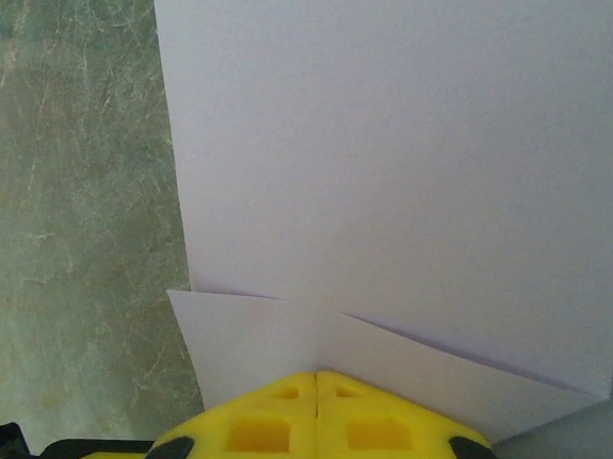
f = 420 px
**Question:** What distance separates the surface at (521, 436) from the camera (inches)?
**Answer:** 2.5 in.

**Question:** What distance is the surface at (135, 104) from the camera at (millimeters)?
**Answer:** 127 mm.

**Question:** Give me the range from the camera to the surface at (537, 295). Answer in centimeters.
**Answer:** 5.9 cm.

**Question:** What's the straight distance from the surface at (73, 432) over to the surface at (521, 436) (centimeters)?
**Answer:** 25.6 cm.

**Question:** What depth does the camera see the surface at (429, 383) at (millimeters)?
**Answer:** 73 mm.

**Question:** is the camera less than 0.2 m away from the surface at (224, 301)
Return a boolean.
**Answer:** True

